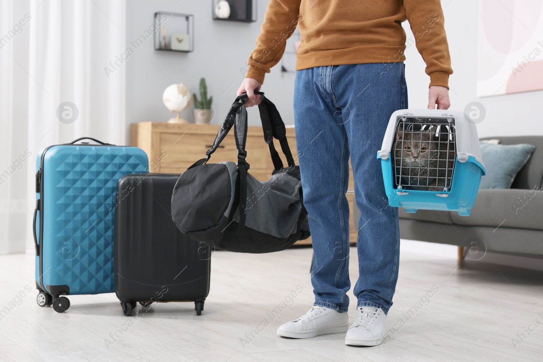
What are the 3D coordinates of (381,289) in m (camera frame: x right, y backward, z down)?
(0.29, -1.49, 0.28)

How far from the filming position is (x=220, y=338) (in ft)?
5.03

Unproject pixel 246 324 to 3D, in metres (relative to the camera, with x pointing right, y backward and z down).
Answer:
(-0.07, -1.71, 0.43)

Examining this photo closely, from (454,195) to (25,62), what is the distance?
10.00 feet

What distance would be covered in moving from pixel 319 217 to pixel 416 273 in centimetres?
151

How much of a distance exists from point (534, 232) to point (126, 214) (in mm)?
1731

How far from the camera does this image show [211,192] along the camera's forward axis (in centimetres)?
149

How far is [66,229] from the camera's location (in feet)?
6.06

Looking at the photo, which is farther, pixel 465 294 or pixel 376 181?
pixel 465 294

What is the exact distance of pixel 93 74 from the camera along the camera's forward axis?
368 cm

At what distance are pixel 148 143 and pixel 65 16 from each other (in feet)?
3.21

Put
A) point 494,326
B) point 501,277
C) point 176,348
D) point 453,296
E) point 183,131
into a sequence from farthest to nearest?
point 183,131 > point 501,277 > point 453,296 > point 494,326 > point 176,348

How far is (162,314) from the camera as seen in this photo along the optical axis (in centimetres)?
182

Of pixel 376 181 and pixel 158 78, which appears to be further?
pixel 158 78

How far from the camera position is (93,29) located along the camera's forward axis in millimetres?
3672

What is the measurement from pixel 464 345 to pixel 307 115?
738 mm

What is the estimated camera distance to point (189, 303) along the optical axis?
201 centimetres

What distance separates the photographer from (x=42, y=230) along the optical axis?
1.86 metres

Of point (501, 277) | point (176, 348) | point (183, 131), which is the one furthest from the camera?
point (183, 131)

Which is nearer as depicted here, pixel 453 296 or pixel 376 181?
pixel 376 181

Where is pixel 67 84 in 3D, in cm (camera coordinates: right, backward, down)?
(-129, -360, -61)

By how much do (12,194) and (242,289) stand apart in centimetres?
188

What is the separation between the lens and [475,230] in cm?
267
